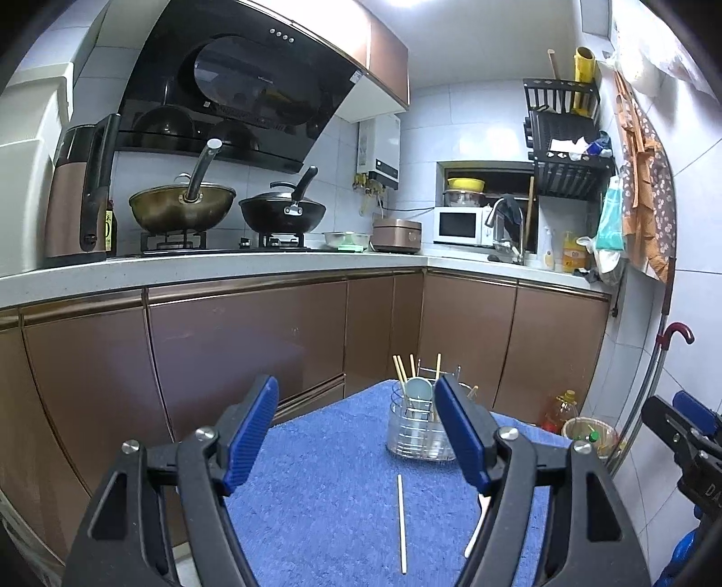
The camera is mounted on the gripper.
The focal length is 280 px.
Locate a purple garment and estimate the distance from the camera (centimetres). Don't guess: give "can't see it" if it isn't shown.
can't see it
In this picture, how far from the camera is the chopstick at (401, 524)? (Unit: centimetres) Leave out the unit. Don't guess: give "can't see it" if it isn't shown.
29.6
